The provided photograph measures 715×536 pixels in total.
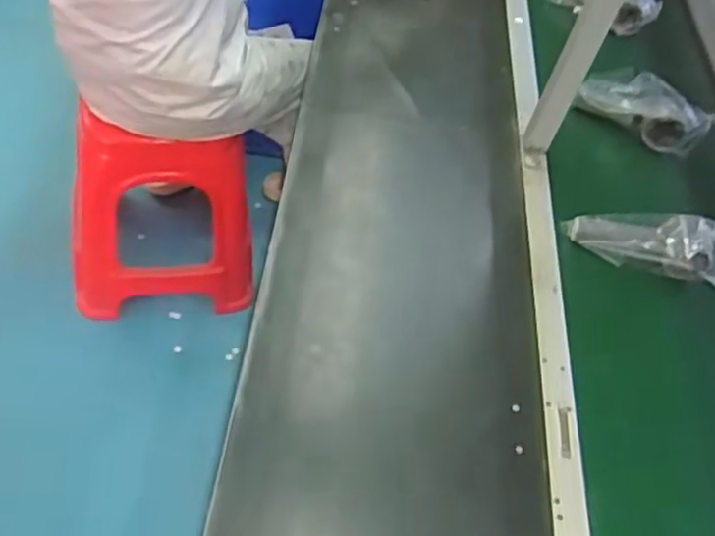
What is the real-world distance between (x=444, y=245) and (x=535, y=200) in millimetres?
128

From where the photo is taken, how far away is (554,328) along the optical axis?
781mm

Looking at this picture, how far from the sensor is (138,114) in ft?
3.787

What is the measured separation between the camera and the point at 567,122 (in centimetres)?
104.1

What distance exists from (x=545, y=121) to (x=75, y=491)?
1209 mm

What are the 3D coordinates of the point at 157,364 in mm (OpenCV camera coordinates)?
(-428, 207, 1506)

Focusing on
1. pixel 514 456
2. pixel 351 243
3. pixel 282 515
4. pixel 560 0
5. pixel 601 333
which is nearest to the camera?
pixel 282 515

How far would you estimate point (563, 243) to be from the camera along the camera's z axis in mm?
867

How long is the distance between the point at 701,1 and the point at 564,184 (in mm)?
329

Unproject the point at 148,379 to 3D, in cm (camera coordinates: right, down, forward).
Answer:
(-44.6, 23.8, 150.3)

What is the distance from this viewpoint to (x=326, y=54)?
1061 millimetres

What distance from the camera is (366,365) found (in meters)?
0.743

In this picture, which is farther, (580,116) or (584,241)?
(580,116)

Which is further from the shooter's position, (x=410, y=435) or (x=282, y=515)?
(x=410, y=435)

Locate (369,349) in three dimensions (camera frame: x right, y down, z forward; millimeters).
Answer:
(13, 87, 755)

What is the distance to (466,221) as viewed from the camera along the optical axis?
0.933 m

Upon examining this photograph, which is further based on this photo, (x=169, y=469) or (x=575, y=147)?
(x=169, y=469)

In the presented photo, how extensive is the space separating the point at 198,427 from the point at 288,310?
805mm

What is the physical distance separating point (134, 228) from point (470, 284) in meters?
0.980

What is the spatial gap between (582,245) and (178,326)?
925mm

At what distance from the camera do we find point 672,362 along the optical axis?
918 mm

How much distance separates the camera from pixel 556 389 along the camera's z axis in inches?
28.97

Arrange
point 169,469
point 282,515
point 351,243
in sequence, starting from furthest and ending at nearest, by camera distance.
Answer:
point 169,469 > point 351,243 > point 282,515
